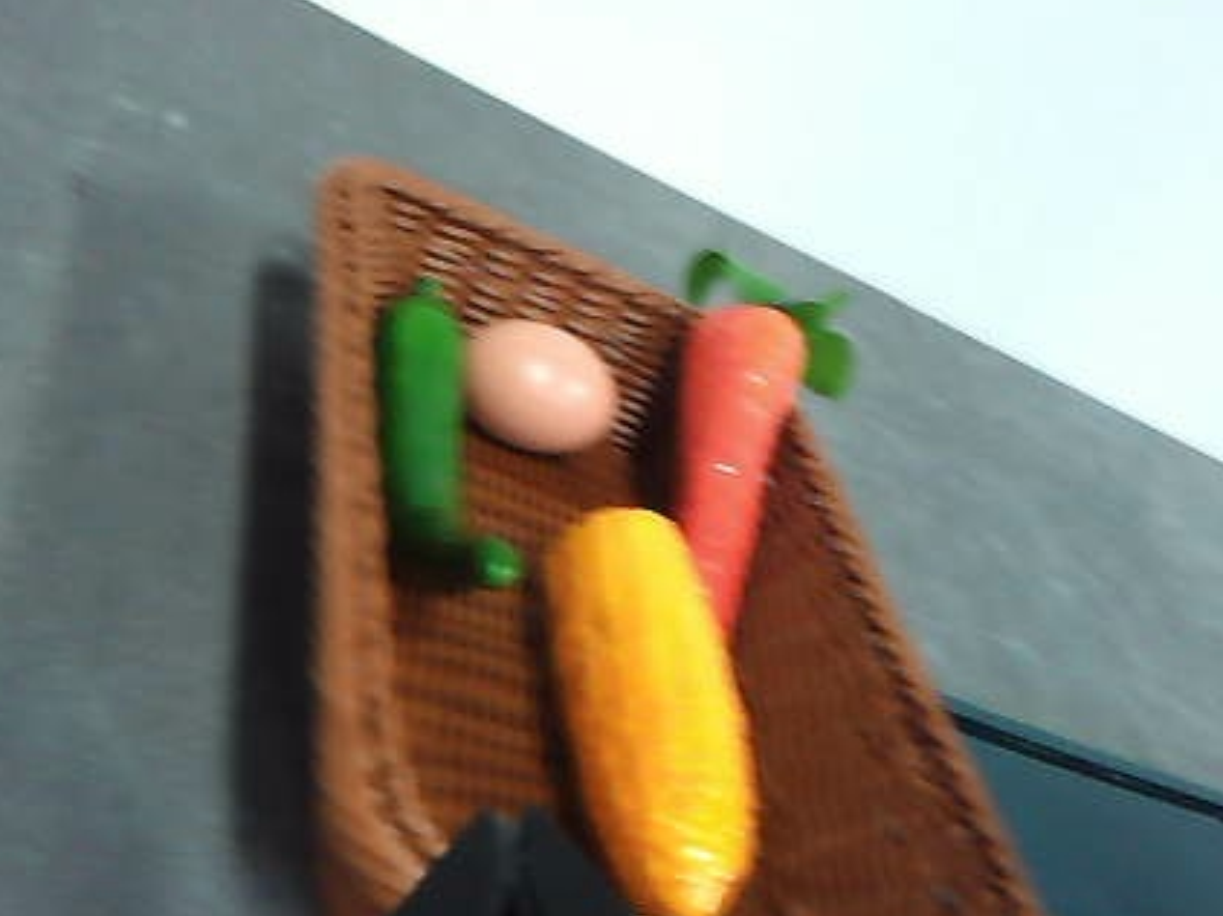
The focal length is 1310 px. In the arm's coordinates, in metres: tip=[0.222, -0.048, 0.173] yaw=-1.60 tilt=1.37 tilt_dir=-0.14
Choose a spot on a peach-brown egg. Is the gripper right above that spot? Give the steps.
Peach-brown egg: at (540, 386)
Where the gripper would land: below the picture
Gap right in the picture ≈ 0.063 m
Gap up in the picture ≈ 0.310 m
Picture right, in the arm's axes = (cos(yaw), sin(yaw)) = (cos(-1.60), sin(-1.60)) = (-0.029, -1.000)
Picture up, in the arm's axes = (-sin(yaw), cos(yaw)) = (1.000, -0.029)
Move = gap right × picture right + gap up × picture up = 0.063 × (-0.029, -1.000) + 0.310 × (1.000, -0.029) = (0.308, -0.072) m
New position = tip + move = (0.222, -0.048) + (0.308, -0.072) = (0.530, -0.120) m
Distance to move = √(0.308² + (-0.072)²) = 0.316 m
Lined up (within 0.02 m)? 0.316 ≥ 0.02, so no
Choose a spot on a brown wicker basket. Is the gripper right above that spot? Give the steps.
Brown wicker basket: at (407, 792)
Where the gripper would land: below the picture
Gap right in the picture ≈ 0.024 m
Gap up in the picture ≈ 0.097 m
Picture right, in the arm's axes = (cos(yaw), sin(yaw)) = (cos(-1.60), sin(-1.60)) = (-0.029, -1.000)
Picture up, in the arm's axes = (-sin(yaw), cos(yaw)) = (1.000, -0.029)
Move = gap right × picture right + gap up × picture up = 0.024 × (-0.029, -1.000) + 0.097 × (1.000, -0.029) = (0.096, -0.027) m
New position = tip + move = (0.222, -0.048) + (0.096, -0.027) = (0.318, -0.075) m
Distance to move = √(0.096² + (-0.027)²) = 0.100 m
Lined up (within 0.02 m)? 0.100 ≥ 0.02, so no
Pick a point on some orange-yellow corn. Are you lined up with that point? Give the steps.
Orange-yellow corn: at (650, 705)
Where the gripper would land: below the picture
Gap right in the picture ≈ 0.092 m
Gap up in the picture ≈ 0.167 m
Picture right, in the arm's axes = (cos(yaw), sin(yaw)) = (cos(-1.60), sin(-1.60)) = (-0.029, -1.000)
Picture up, in the arm's axes = (-sin(yaw), cos(yaw)) = (1.000, -0.029)
Move = gap right × picture right + gap up × picture up = 0.092 × (-0.029, -1.000) + 0.167 × (1.000, -0.029) = (0.164, -0.097) m
New position = tip + move = (0.222, -0.048) + (0.164, -0.097) = (0.386, -0.145) m
Distance to move = √(0.164² + (-0.097)²) = 0.191 m
Lined up (within 0.02 m)? 0.191 ≥ 0.02, so no
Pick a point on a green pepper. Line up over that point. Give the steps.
Green pepper: at (424, 427)
Where the gripper would land: below the picture
Gap right in the picture ≈ 0.025 m
Gap up in the picture ≈ 0.262 m
Picture right, in the arm's axes = (cos(yaw), sin(yaw)) = (cos(-1.60), sin(-1.60)) = (-0.029, -1.000)
Picture up, in the arm's axes = (-sin(yaw), cos(yaw)) = (1.000, -0.029)
Move = gap right × picture right + gap up × picture up = 0.025 × (-0.029, -1.000) + 0.262 × (1.000, -0.029) = (0.261, -0.033) m
New position = tip + move = (0.222, -0.048) + (0.261, -0.033) = (0.483, -0.081) m
Distance to move = √(0.261² + (-0.033)²) = 0.263 m
Lined up before moving (within 0.02 m)? 0.263 ≥ 0.02, so no
